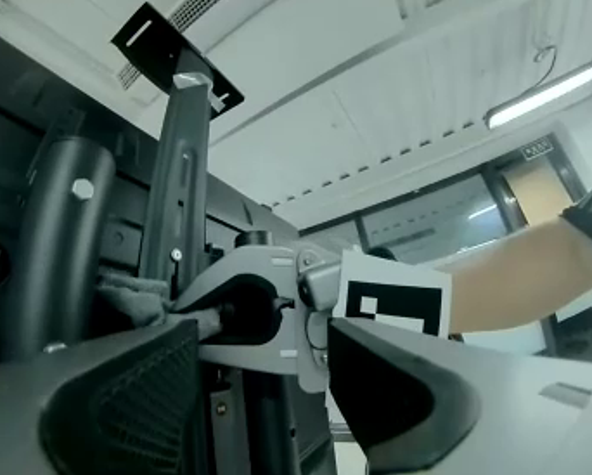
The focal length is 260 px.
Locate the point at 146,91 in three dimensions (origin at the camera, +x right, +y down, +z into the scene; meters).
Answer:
(-0.830, -0.806, 1.165)

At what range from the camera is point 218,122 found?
149.7 centimetres

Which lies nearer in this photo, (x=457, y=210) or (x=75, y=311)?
(x=75, y=311)

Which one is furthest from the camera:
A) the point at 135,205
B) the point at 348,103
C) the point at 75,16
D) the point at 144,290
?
the point at 348,103

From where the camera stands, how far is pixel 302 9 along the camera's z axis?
3.035 feet

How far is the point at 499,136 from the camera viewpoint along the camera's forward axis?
7.744ft

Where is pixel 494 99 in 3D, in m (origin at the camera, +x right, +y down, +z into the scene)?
(2.019, -1.279, 2.083)

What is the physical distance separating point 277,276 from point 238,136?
2.12m

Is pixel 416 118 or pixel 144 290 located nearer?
pixel 144 290

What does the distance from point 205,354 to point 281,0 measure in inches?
51.76

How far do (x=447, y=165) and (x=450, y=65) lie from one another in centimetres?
130.5

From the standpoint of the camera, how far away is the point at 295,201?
343.5 centimetres

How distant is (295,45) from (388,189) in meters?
2.31

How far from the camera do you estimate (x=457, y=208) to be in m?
2.94

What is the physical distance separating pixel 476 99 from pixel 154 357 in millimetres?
2992

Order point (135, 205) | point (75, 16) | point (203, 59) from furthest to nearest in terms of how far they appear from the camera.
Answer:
point (75, 16) > point (203, 59) > point (135, 205)

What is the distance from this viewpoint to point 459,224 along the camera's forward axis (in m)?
2.90

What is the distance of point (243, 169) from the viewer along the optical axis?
8.494 ft

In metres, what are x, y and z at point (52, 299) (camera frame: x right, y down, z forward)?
(-0.118, 0.035, 0.098)

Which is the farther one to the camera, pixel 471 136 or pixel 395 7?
pixel 471 136

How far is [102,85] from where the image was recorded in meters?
1.26

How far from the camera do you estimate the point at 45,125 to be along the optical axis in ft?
0.65

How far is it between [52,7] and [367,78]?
2.12 metres
